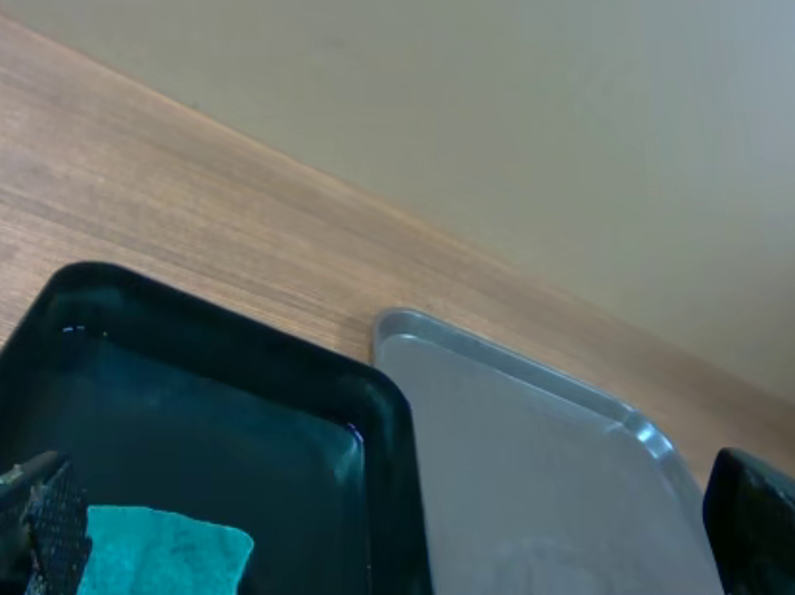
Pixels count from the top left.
Is the green sponge at (168, 561) positioned less than 20 cm from the arm's fingertips? Return a boolean.

true

